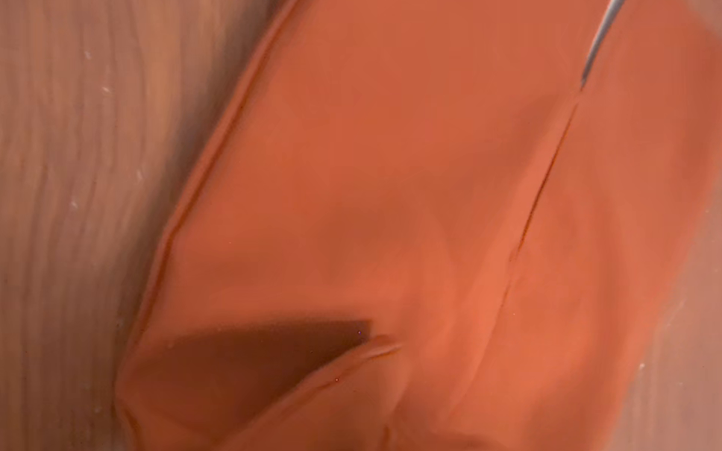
Pixel (318,205) is how far from the camera?
15.8 cm
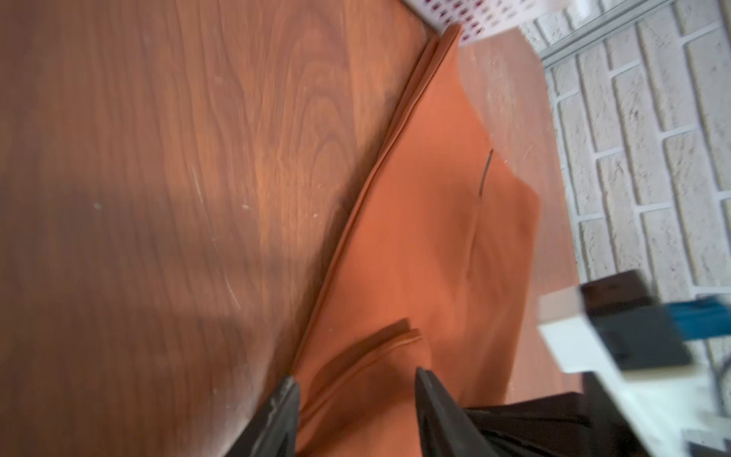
Pixel (613,42) is how far from the camera?
52.1 cm
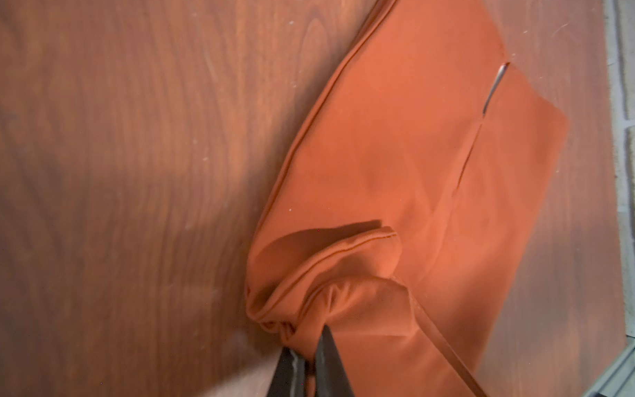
Pixel (559,209) is how far from the camera?
29.6 cm
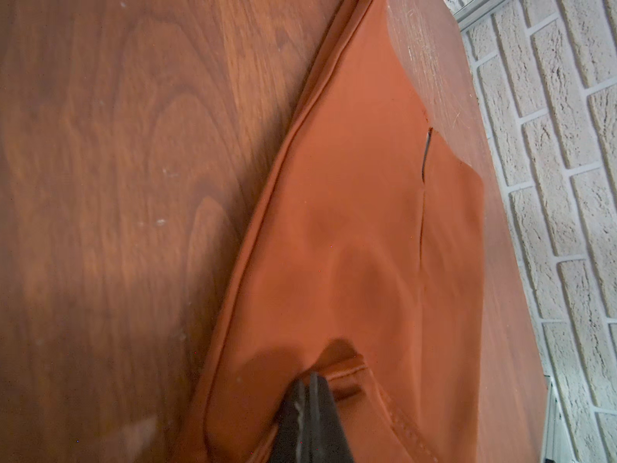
Pixel (128,150) is how far from the camera?
8.1 cm
